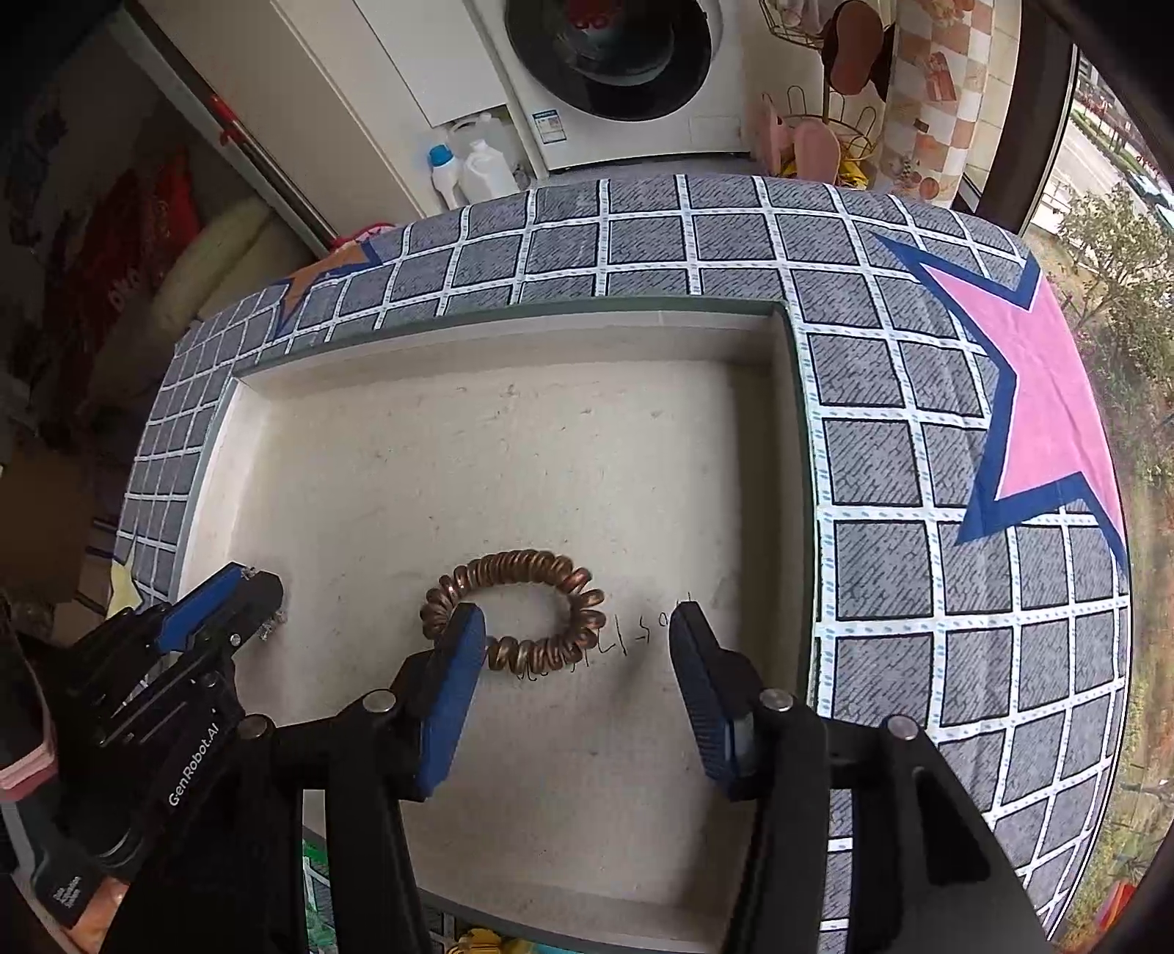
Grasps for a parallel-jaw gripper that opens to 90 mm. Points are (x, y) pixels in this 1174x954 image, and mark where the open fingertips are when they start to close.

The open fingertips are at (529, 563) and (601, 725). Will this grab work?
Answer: No

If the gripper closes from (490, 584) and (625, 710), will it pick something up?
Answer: No

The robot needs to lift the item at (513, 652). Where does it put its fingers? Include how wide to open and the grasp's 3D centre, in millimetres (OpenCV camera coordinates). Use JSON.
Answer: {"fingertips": [[479, 689], [635, 594]], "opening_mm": 63, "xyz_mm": [-7, 47, 142]}

